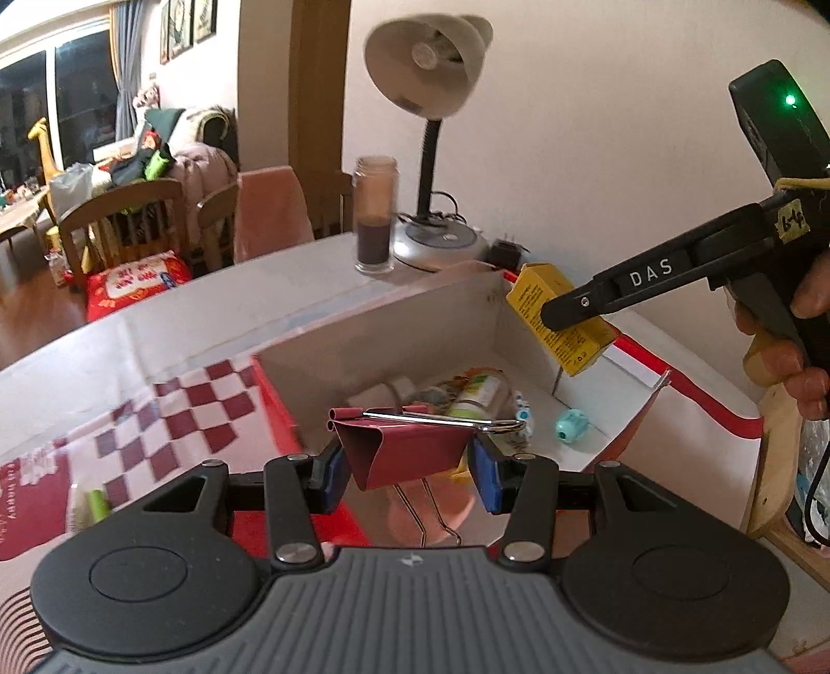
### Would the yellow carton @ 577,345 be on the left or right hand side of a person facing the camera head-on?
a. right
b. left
b.

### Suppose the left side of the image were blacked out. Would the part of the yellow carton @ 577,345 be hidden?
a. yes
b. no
b.

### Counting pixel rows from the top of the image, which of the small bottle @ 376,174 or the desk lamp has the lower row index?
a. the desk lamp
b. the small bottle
a.

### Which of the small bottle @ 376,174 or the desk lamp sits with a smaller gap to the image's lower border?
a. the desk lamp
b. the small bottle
b.

